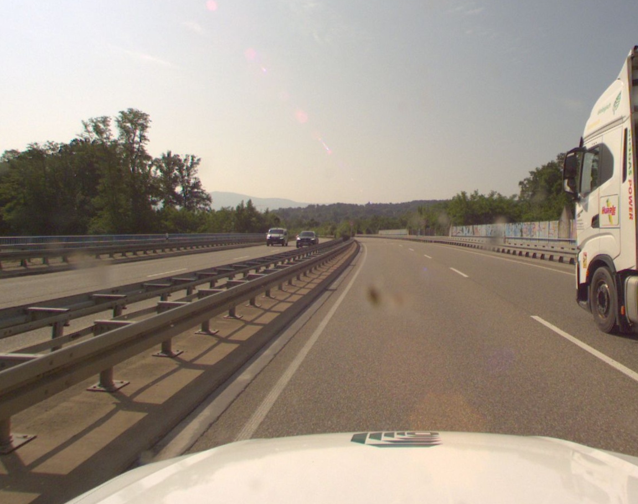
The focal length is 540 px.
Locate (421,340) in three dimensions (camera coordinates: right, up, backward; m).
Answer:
(1.47, -1.22, -7.40)

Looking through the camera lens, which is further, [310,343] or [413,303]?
[413,303]

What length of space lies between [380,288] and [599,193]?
24.3ft

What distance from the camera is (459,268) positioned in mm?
20278

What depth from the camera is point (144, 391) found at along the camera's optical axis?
5.20 meters

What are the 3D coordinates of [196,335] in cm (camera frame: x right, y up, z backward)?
(-160, -112, -768)

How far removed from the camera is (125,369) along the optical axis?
5855 millimetres

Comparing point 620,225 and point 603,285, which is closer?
point 620,225

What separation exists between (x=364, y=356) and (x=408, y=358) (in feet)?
1.81

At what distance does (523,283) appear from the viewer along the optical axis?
47.2 ft

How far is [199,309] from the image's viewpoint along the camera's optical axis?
6646 millimetres

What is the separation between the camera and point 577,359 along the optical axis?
5985 mm

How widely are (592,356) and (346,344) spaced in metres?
3.16

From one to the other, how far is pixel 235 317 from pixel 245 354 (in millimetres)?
2419

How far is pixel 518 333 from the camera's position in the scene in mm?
7673

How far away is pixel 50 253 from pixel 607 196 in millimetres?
21523

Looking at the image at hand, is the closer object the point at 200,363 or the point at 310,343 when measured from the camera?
the point at 200,363

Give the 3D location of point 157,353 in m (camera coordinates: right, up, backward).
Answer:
(-1.79, -1.14, -6.52)

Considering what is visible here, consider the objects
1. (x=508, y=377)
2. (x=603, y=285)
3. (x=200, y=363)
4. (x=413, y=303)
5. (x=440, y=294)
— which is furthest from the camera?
(x=440, y=294)

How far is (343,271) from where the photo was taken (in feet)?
66.1

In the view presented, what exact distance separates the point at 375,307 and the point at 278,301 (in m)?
2.04

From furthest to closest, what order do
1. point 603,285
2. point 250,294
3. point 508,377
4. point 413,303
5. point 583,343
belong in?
point 413,303
point 250,294
point 603,285
point 583,343
point 508,377

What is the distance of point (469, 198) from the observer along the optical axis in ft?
223
